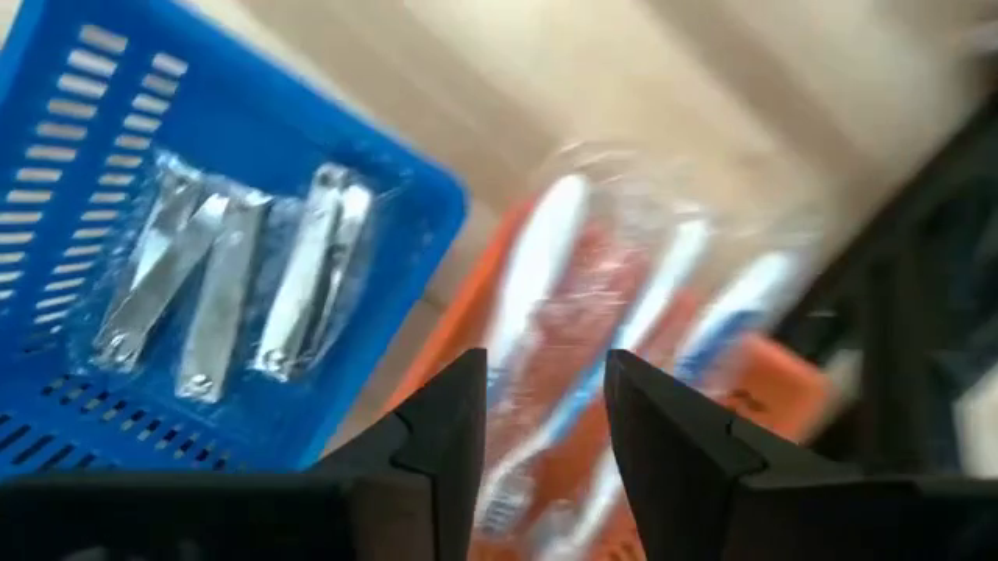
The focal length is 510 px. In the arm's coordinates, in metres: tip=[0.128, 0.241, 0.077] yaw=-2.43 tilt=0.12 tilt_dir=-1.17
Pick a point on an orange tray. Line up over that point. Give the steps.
Orange tray: at (452, 337)
Going straight down, the gripper lands at: (530, 316)
Error right in the image ≈ -0.022 m
Error up in the image ≈ -0.005 m
Image right, in the arm's axes = (cos(yaw), sin(yaw)) = (cos(-2.43), sin(-2.43)) = (-0.757, -0.653)
Image up, in the arm's axes = (-sin(yaw), cos(yaw)) = (0.653, -0.757)
Move = error right × image right + error up × image up = -0.022 × (-0.757, -0.653) + (-0.005) × (0.653, -0.757) = (0.013, 0.018) m
New position = tip + move = (0.128, 0.241) + (0.013, 0.018) = (0.141, 0.259) m
Length of the move = √(0.013² + 0.018²) = 0.022 m
Lined up to begin with (within 0.02 m)? 0.022 ≥ 0.02, so no
